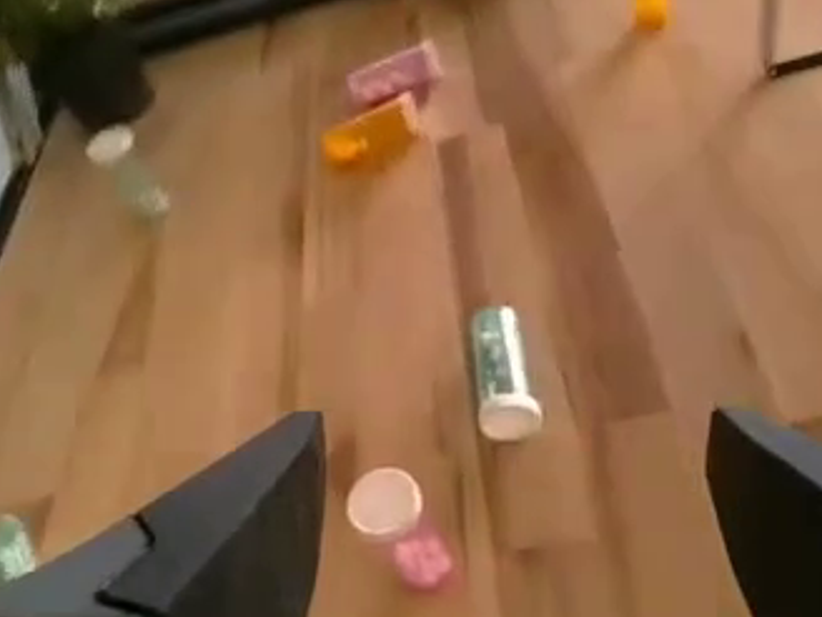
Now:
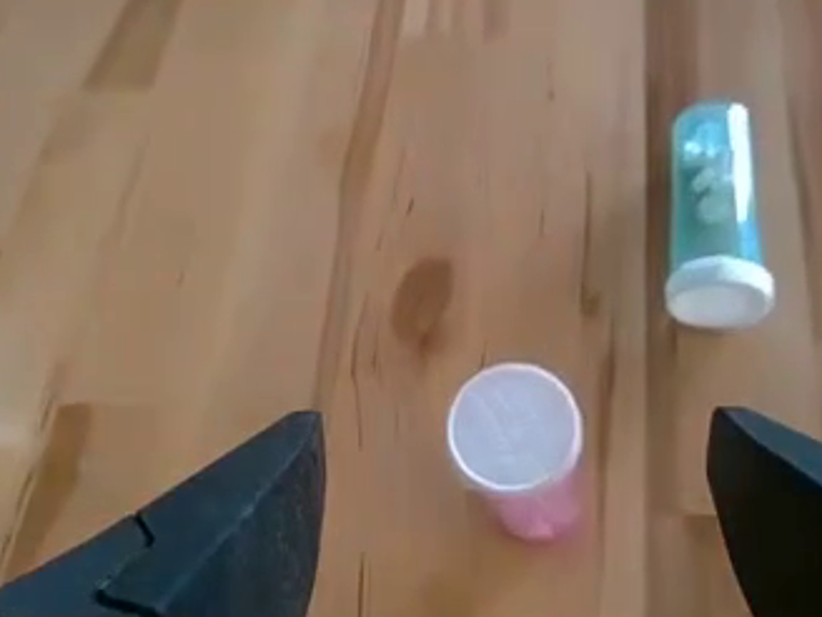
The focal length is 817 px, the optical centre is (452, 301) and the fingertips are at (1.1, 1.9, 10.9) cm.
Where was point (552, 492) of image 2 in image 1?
[430, 554]
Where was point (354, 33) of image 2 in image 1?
[272, 308]
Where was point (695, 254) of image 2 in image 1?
[489, 396]
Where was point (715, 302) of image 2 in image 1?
[505, 421]
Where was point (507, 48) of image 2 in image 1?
[370, 296]
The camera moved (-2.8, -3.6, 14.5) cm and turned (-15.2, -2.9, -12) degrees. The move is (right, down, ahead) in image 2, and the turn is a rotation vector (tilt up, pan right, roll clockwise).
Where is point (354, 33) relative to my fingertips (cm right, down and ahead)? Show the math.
In image 1: (272, 308)
Lens distortion: small
Corrected for the turn = (272, 308) rotated by (15.2, 2.9, 12) degrees = (334, 54)
Shift in y = 54 - 33 = 21 px
Pixels from centre = 54 - 301 = -247 px
Depth = (focal length * move down - pixels from centre * move ahead) / shift = (817 * (-3.6) - (-247) * 14.5) / 21 = (-2941.2 - (-3581.5)) / 21 = 640.3 / 21 = 30.5 cm
Right of the camera = (x - centre x) * depth / focal length = (354 - 452) * 30.5 / 817 = -3.7 cm
Down from the camera = (y - centre y) * depth / focal length = (33 - 301) * 30.5 / 817 = -10.0 cm
From the fingertips = (right, down, depth) - fingertips = (-3.7, -10.0, 30.5) - (1.1, 1.9, 10.9) = (-4.8, -11.9, 19.6) cm
If I closed now, would that point be between the fingertips? no
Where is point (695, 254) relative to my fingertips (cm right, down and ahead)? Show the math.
In image 1: (489, 396)
Lens distortion: small
Corrected for the turn = (489, 396) rotated by (15.2, 2.9, 12) degrees = (533, 190)
Shift in x = 533 - 695 = -162 px
Pixels from centre = 533 - 452 = 81 px
Depth = (focal length * move right - pixels from centre * move ahead) / shift = (817 * (-2.8) - 81 * 14.5) / (-162) = (-2287.6 - 1174.5) / (-162) = -3462.1 / (-162) = 21.4 cm
Right of the camera = (x - centre x) * depth / focal length = (695 - 452) * 21.4 / 817 = 6.4 cm
Down from the camera = (y - centre y) * depth / focal length = (254 - 301) * 21.4 / 817 = -1.2 cm
From the fingertips = (right, down, depth) - fingertips = (6.4, -1.2, 21.4) - (1.1, 1.9, 10.9) = (5.3, -3.1, 10.5) cm
If I closed now, would that point be between the fingertips? no
